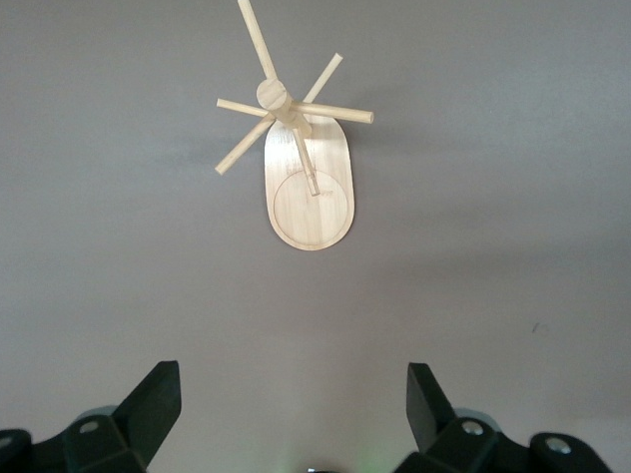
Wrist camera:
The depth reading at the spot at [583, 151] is 58.8cm.
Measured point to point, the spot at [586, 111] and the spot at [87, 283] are 84.7cm apart.
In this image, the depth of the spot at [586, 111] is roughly 57.9cm.
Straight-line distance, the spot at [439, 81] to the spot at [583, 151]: 24.7cm.
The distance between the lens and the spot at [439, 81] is 58.2cm.
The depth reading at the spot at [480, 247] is 61.8cm.
